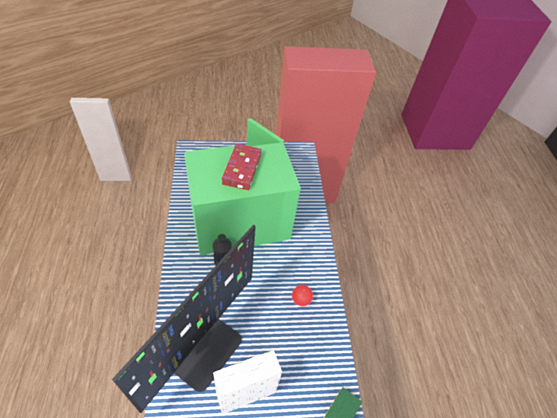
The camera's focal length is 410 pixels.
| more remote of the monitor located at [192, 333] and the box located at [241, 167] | box |
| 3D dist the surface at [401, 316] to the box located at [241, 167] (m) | 1.5 |
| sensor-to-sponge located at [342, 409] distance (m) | 1.2 |
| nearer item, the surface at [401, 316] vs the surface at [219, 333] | surface at [219, 333] |
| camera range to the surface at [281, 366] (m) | 1.3 |
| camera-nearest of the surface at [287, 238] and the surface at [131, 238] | surface at [287, 238] |
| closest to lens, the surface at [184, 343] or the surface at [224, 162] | surface at [184, 343] |
